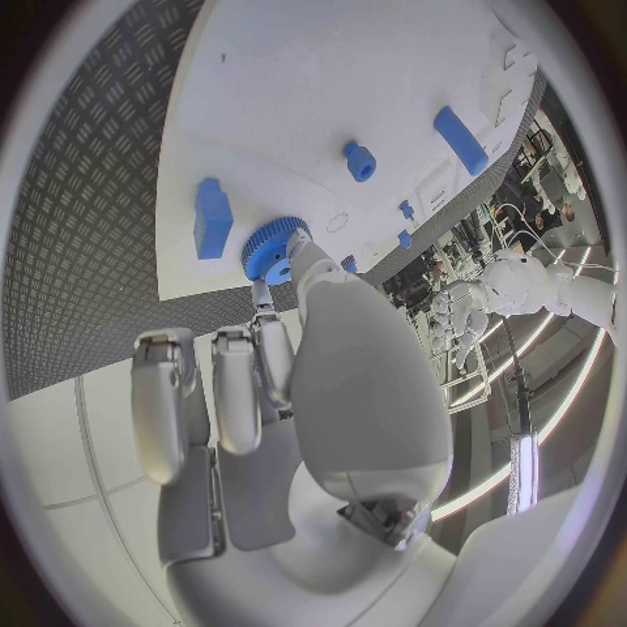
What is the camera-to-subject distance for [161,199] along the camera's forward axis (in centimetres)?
6.1

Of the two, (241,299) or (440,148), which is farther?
(241,299)

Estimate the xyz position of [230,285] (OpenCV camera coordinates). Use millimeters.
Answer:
(-74, -23, 160)

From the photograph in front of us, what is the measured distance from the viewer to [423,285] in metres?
1.643

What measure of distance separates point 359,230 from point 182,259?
7.38 inches

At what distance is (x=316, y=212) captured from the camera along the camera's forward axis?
0.134 meters

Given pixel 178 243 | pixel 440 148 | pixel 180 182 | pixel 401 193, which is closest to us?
pixel 180 182

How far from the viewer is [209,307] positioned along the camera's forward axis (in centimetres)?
17.9

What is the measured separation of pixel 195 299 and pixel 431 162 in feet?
0.879

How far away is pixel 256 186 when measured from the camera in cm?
8.8

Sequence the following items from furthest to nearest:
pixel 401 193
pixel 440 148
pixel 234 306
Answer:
pixel 234 306, pixel 401 193, pixel 440 148

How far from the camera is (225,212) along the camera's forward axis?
0.214ft

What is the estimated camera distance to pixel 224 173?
71 mm

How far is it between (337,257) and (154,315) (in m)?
0.228

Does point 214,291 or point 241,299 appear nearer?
point 214,291

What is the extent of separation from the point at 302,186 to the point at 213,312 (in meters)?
0.154

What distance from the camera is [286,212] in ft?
0.388

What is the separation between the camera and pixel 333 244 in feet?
0.658

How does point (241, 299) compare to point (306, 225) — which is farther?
point (241, 299)

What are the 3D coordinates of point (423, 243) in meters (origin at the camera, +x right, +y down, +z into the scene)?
(0.371, -0.181, 0.470)

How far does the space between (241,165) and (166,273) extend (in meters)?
0.082

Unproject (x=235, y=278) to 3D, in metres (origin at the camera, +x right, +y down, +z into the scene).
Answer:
(-0.067, -0.027, 0.156)

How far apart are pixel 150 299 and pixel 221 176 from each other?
110mm
